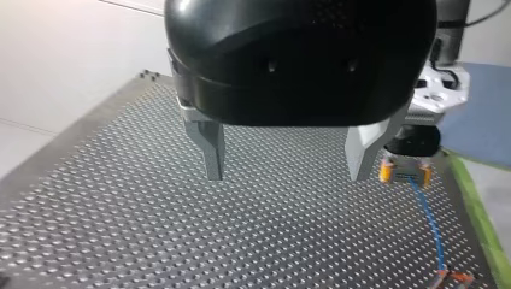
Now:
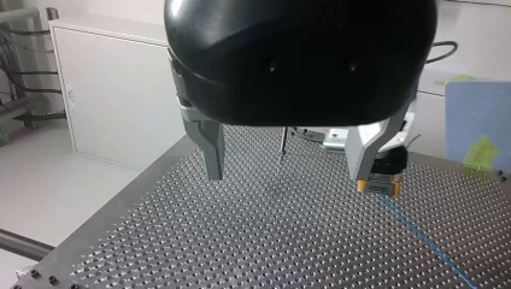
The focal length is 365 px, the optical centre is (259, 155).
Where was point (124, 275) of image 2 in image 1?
[32, 250]
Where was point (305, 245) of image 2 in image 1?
[242, 213]
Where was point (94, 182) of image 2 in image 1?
[9, 151]
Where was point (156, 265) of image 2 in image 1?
[71, 239]
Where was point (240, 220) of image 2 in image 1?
[172, 189]
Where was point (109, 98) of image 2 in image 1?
[24, 56]
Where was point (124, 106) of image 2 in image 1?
[43, 66]
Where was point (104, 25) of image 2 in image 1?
out of view
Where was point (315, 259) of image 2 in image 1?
[252, 228]
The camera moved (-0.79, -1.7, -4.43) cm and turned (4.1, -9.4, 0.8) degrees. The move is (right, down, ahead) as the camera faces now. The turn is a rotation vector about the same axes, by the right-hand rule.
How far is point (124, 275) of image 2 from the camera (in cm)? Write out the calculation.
Match in image 1: (32, 250)
Lens distortion: small
Without the rotation = (32, 250) rotated by (-4.1, 9.4, -0.8) degrees = (106, 272)
Parallax in x = 106 - 124 = -18 px
Pixels from centre = 106 - 259 = -153 px
Depth = (focal length * move right - pixels from centre * move ahead) / parallax = (365 * (-0.79) - (-153) * (-4.43)) / (-18) = (-288.35 - 677.79) / (-18) = -966.14 / (-18) = 53.7 cm
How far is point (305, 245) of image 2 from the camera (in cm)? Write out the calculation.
Match in image 1: (242, 213)
Lens distortion: small
Without the rotation = (242, 213) rotated by (-4.1, 9.4, -0.8) degrees = (303, 240)
Parallax in y = 240 - 245 = -5 px, too small to triangulate
Estimated depth ≈ 63.5 cm
